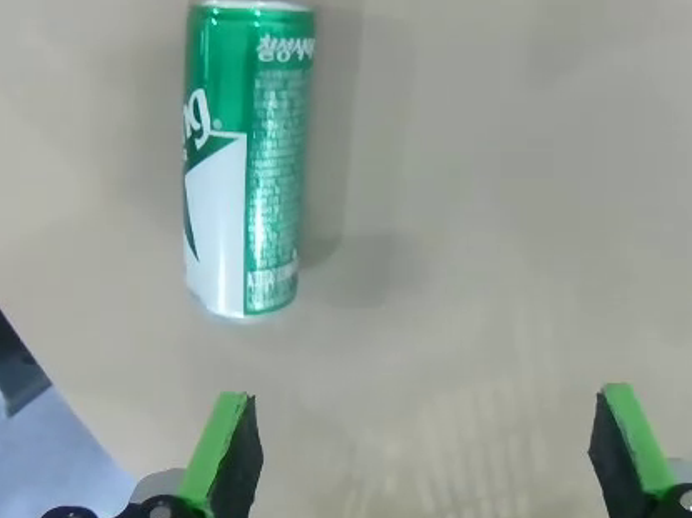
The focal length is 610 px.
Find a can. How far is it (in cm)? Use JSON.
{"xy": [250, 49], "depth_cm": 21.2}
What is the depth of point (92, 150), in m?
0.28
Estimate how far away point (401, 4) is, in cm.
24.1
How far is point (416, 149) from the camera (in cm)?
26.4
